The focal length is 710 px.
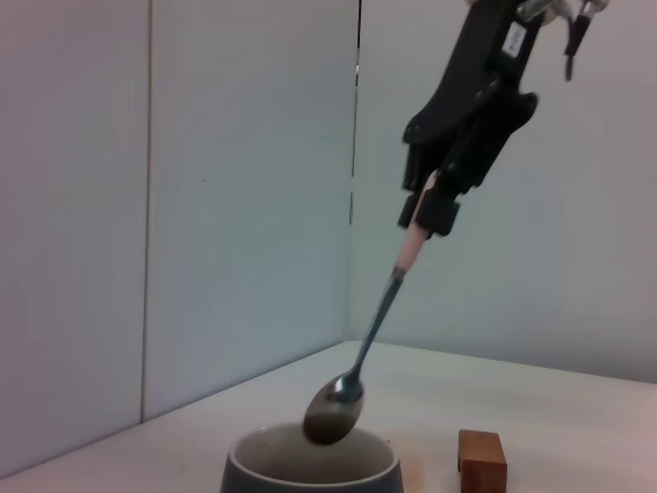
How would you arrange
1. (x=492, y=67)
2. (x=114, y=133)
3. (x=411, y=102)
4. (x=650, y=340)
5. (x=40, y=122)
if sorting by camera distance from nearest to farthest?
(x=492, y=67)
(x=40, y=122)
(x=114, y=133)
(x=650, y=340)
(x=411, y=102)

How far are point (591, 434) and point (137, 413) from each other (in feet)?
1.30

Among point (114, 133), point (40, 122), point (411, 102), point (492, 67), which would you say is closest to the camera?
point (492, 67)

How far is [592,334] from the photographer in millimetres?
858

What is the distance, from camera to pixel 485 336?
2.985ft

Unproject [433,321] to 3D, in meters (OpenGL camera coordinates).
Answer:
(0.139, -0.100, -0.937)

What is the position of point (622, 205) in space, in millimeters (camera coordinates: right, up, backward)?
(348, 48, -841)

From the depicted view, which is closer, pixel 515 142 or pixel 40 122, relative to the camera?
pixel 40 122

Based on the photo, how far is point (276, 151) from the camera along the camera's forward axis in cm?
78.3

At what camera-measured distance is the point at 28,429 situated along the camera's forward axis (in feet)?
1.66

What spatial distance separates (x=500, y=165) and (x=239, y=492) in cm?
68.0

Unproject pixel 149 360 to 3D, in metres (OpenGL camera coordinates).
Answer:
(-0.155, -0.099, -0.616)

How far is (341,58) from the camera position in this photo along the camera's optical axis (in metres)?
0.91

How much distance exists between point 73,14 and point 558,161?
1.924 ft

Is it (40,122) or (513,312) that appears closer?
(40,122)

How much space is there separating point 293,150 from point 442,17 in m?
0.28

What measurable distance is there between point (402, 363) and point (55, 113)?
1.668 feet

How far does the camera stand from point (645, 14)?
822 mm

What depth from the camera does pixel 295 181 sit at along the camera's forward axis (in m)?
0.83

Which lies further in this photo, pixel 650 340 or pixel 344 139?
pixel 344 139

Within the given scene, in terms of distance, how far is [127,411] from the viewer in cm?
59.6

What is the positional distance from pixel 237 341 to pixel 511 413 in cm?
28.3

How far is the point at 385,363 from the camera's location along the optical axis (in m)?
0.85
